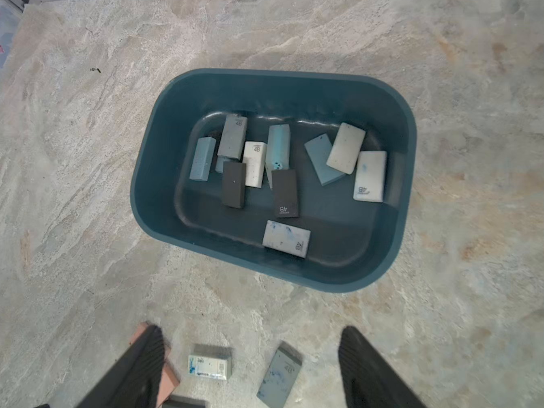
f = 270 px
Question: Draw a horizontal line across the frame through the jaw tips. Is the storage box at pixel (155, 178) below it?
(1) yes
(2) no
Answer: (2) no

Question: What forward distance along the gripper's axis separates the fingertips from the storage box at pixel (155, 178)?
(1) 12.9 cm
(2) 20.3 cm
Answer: (2) 20.3 cm

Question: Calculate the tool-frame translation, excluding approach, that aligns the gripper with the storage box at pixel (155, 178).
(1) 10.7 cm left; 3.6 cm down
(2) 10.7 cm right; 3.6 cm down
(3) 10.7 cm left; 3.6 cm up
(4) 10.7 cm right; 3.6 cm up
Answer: (1) 10.7 cm left; 3.6 cm down

